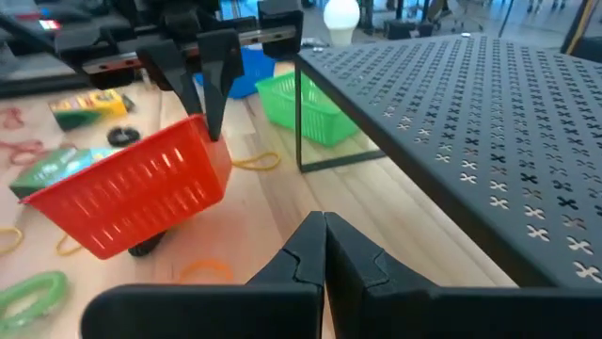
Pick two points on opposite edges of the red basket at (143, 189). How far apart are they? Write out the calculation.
Real span ≈ 5.7 cm
Edges: (115, 154), (155, 234)
Span in pixels = √((155 - 115)² + (234 - 154)²) = 89 px
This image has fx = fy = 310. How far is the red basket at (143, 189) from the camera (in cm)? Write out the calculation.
Distance = focal length · real span / span in pixels = 310 · 5.7 / 89 = 19.9 cm
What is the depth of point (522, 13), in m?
4.869
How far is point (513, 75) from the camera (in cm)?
21.9
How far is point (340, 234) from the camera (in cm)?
8.4
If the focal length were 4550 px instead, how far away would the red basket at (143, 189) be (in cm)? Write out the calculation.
Distance = focal length · real span / span in pixels = 4550 · 5.7 / 89 = 291.4 cm
